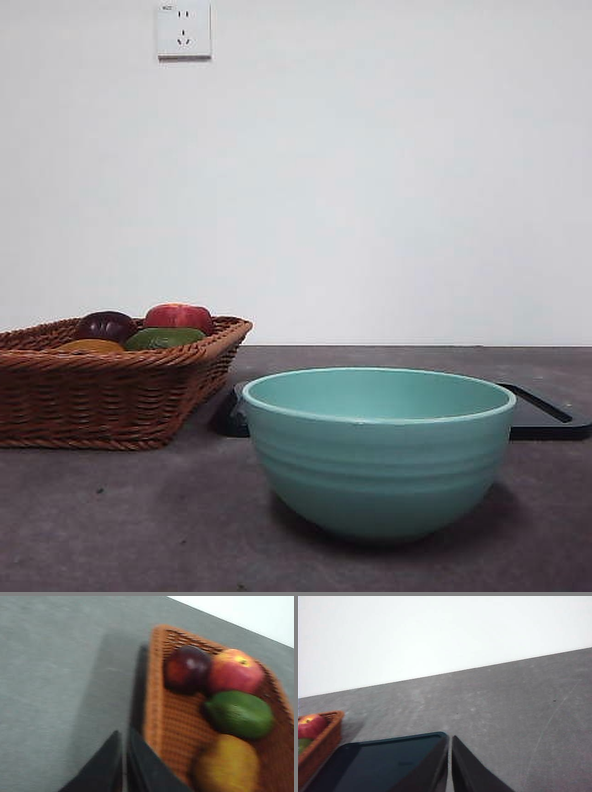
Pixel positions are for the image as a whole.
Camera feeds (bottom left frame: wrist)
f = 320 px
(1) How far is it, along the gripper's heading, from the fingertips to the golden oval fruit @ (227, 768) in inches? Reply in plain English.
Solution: The golden oval fruit @ (227, 768) is 5 inches ahead.
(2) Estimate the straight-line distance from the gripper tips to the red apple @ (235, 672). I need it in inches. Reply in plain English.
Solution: 13 inches from the fingertips.
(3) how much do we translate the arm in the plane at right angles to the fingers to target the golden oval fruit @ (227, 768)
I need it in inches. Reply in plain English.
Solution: Jog 4 inches to the right and 5 inches down.
